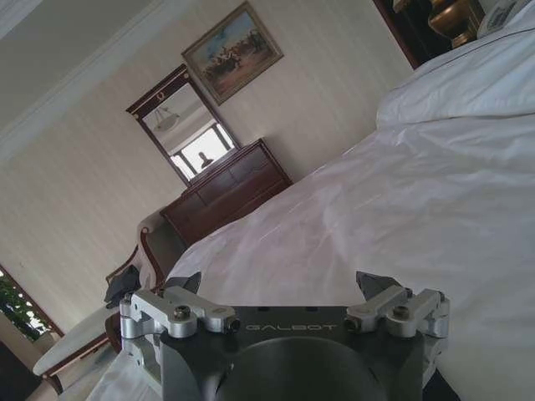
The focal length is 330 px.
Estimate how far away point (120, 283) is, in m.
3.089
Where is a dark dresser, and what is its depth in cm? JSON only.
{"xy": [249, 177], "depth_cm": 293.0}
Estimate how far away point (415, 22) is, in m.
2.924
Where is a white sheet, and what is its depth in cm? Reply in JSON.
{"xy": [426, 205], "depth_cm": 50.8}
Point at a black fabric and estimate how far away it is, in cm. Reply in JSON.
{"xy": [125, 283], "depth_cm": 310.0}
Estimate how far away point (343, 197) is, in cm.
75.5
